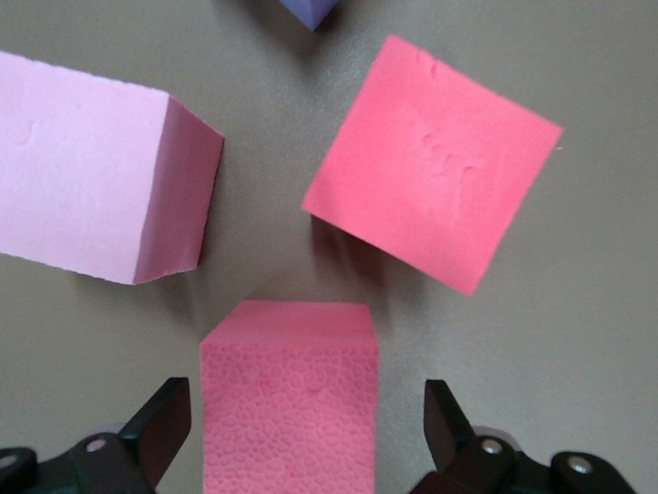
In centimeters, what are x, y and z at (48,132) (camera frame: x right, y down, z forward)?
(-8.8, -3.7, 12.2)

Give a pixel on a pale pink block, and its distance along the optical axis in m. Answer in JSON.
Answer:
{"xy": [98, 170], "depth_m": 0.123}

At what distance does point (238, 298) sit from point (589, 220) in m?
0.169

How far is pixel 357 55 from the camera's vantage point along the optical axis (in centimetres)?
17.7

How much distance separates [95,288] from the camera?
189 mm

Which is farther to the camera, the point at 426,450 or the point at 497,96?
the point at 426,450

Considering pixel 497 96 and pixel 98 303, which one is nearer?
pixel 497 96

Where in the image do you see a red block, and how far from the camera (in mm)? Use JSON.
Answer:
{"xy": [289, 386], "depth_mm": 132}

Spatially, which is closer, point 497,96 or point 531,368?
point 497,96

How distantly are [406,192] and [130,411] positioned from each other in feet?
0.564

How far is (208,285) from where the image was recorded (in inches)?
7.40

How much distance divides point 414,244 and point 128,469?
0.095 m

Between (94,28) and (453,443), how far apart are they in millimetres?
219

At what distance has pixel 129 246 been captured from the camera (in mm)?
124

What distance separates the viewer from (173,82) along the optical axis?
0.586 ft

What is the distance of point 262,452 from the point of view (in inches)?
5.28

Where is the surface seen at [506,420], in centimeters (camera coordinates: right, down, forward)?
(8.5, 8.3, 19.4)

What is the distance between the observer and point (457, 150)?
0.400 feet

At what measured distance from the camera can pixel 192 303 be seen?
0.189 meters
